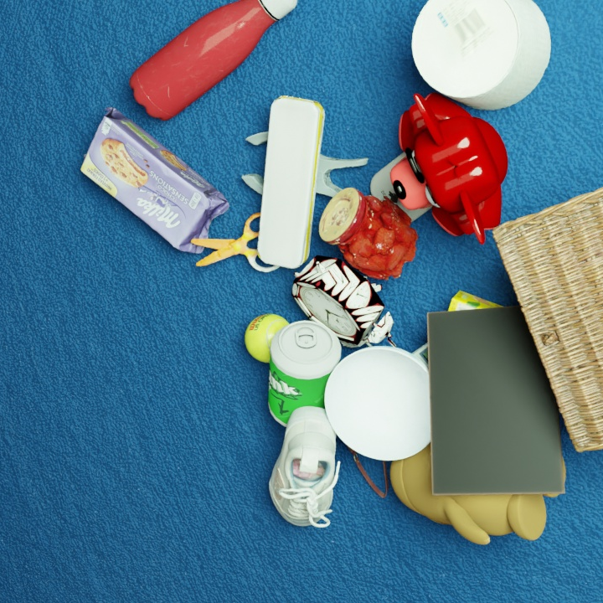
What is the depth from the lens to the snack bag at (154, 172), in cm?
102.7
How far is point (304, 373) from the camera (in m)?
0.944
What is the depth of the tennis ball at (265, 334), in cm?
102.6
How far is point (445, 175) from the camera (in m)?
0.747
